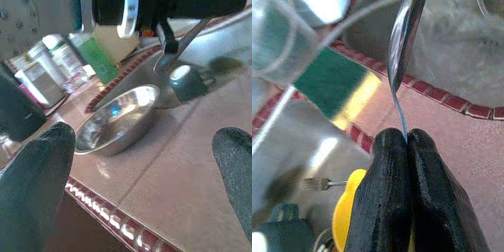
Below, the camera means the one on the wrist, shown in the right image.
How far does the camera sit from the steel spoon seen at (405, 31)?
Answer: ~3.8 in
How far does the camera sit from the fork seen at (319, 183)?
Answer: ~16.2 in
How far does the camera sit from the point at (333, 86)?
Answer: ~9.2 in
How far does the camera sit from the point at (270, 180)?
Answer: ~14.8 in
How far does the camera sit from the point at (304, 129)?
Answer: ~14.1 in
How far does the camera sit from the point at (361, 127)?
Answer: ~8.8 in
